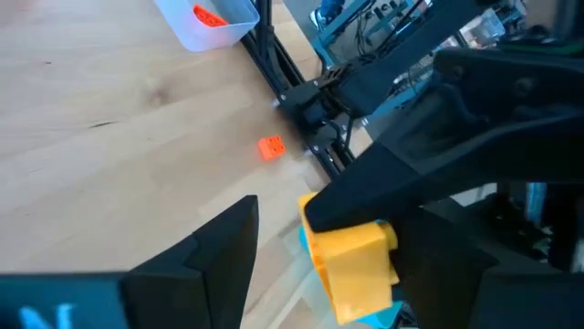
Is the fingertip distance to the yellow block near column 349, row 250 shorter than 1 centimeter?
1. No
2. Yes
1

